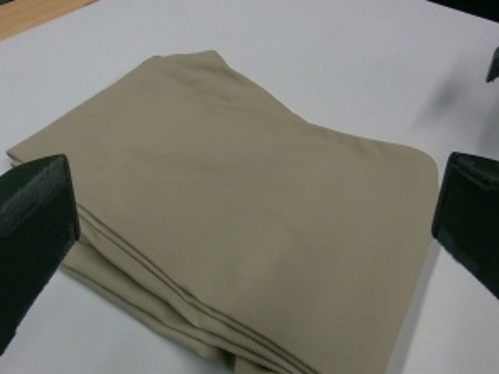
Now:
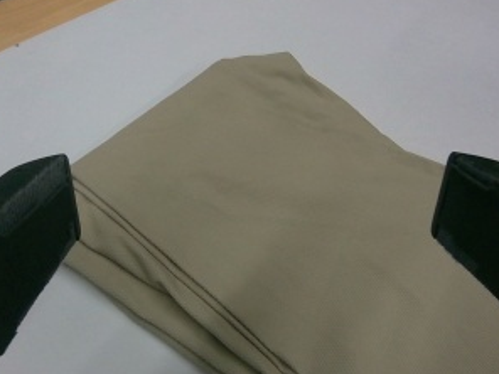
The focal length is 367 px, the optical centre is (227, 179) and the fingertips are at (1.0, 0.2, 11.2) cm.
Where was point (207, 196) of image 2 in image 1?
[132, 166]
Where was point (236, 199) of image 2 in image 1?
[158, 168]
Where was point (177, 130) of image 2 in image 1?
[109, 115]
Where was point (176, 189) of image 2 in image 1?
[104, 162]
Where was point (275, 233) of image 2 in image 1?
[191, 194]
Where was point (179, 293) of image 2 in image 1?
[101, 244]
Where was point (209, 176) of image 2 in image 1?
[135, 150]
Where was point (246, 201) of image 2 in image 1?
[167, 169]
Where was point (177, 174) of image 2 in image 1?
[107, 150]
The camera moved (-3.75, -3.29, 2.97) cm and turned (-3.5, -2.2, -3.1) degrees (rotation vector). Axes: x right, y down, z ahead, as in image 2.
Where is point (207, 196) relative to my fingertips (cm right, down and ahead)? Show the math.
In image 1: (132, 166)
Lens distortion: small
With the camera's turn undone = (132, 166) rotated by (3.5, 2.2, 3.1) degrees = (148, 139)
Parallax in x = 148 - 207 = -59 px
Pixels from centre = 148 - 227 = -79 px
Depth = (focal length × move right - pixels from centre × move ahead) / parallax = (367 × (-3.75) - (-79) × 2.97) / (-59) = (-1376.25 - (-234.63)) / (-59) = -1141.62 / (-59) = 19.3 cm
Right of the camera = (x - centre x) × depth / focal length = (207 - 227) × 19.3 / 367 = -1.1 cm
Down from the camera = (y - centre y) × depth / focal length = (196 - 179) × 19.3 / 367 = 0.9 cm
Offset = (right, down, depth) - fingertips = (-1.1, 0.9, 19.3) - (1.0, 0.2, 11.2) = (-2.1, 0.7, 8.1) cm
Between the fingers? no
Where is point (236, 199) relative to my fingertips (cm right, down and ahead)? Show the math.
In image 1: (158, 168)
Lens distortion: small
With the camera's turn undone = (158, 168) rotated by (3.5, 2.2, 3.1) degrees = (174, 142)
Parallax in x = 174 - 236 = -62 px
Pixels from centre = 174 - 227 = -53 px
Depth = (focal length × move right - pixels from centre × move ahead) / parallax = (367 × (-3.75) - (-53) × 2.97) / (-62) = (-1376.25 - (-157.41)) / (-62) = -1218.84 / (-62) = 19.7 cm
Right of the camera = (x - centre x) × depth / focal length = (236 - 227) × 19.7 / 367 = 0.5 cm
Down from the camera = (y - centre y) × depth / focal length = (199 - 179) × 19.7 / 367 = 1.1 cm
Offset = (right, down, depth) - fingertips = (0.5, 1.1, 19.7) - (1.0, 0.2, 11.2) = (-0.5, 0.9, 8.5) cm
Between the fingers? no
